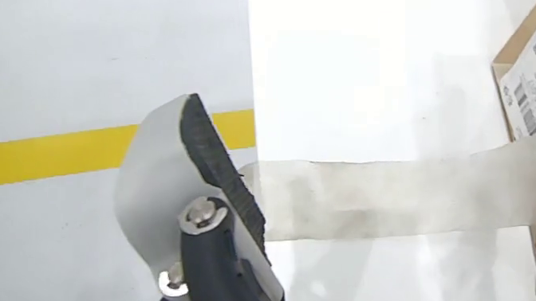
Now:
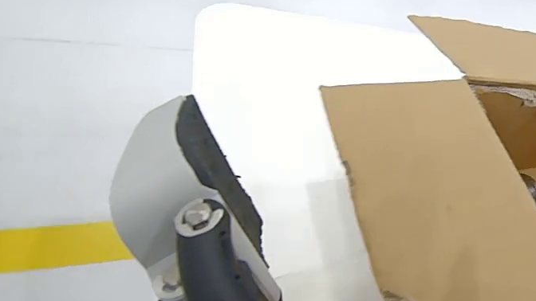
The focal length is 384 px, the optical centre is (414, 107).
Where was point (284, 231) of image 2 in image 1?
[378, 164]
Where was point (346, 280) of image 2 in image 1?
[464, 231]
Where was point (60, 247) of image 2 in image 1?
hidden
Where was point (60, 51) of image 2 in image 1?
out of view
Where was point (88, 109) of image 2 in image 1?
[183, 4]
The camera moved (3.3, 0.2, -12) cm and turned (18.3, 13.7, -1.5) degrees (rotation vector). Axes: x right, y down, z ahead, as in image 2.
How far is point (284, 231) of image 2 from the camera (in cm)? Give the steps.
In image 1: (378, 164)
Lens distortion: small
Corrected for the turn = (378, 164) rotated by (-18.3, -13.7, 1.5) degrees = (267, 306)
Disparity in y = 306 - 231 = 75 px
Pixels from centre = 306 - 107 = 199 px
Depth = (focal length · move down - pixels from centre · move ahead) / disparity = (384 · 0.2 - 199 · (-12)) / 75 = (76.8 - (-2388)) / 75 = 2464.8 / 75 = 32.9 cm
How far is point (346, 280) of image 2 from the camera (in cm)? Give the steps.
In image 1: (464, 231)
Lens distortion: small
Corrected for the turn = (464, 231) rotated by (-18.3, -13.7, 1.5) degrees = (366, 388)
Disparity in y = 388 - 280 = 108 px
Pixels from centre = 388 - 107 = 281 px
Depth = (focal length · move down - pixels from centre · move ahead) / disparity = (384 · 0.2 - 281 · (-12)) / 108 = (76.8 - (-3372)) / 108 = 3448.8 / 108 = 31.9 cm
